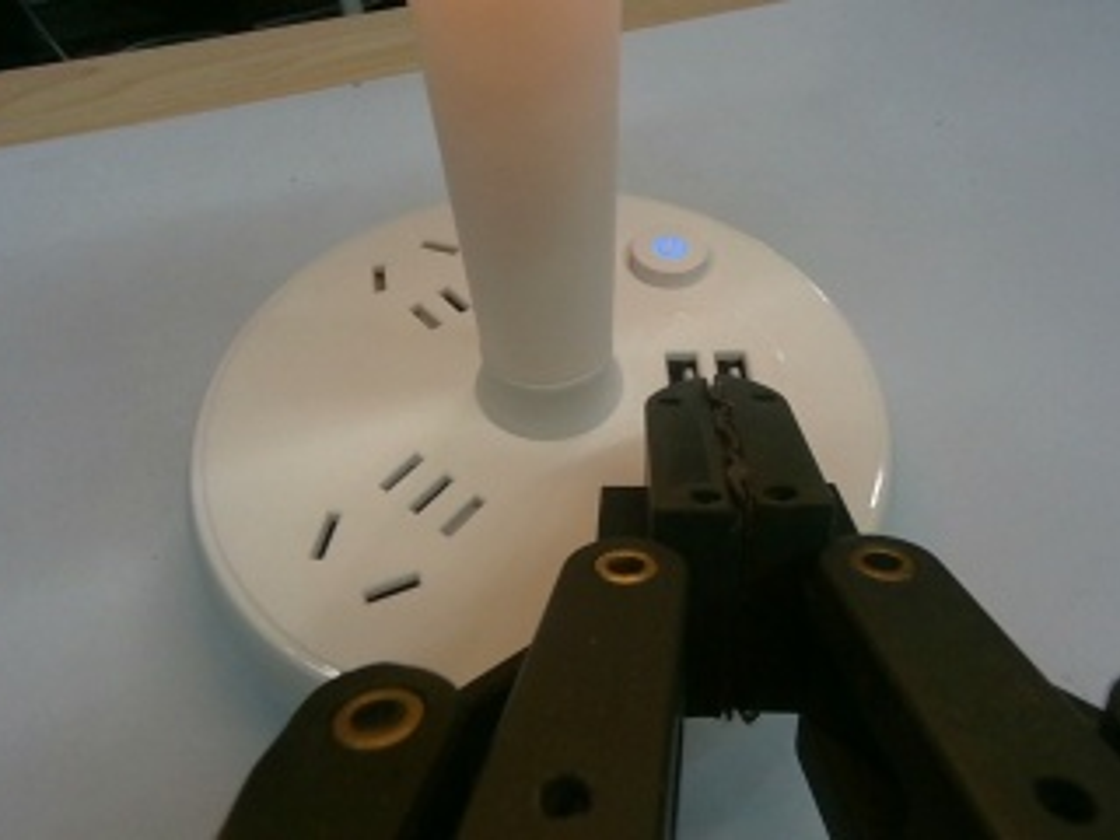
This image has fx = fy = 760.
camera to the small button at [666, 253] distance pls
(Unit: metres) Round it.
It's about 0.15 metres away.
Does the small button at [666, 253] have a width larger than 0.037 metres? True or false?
False
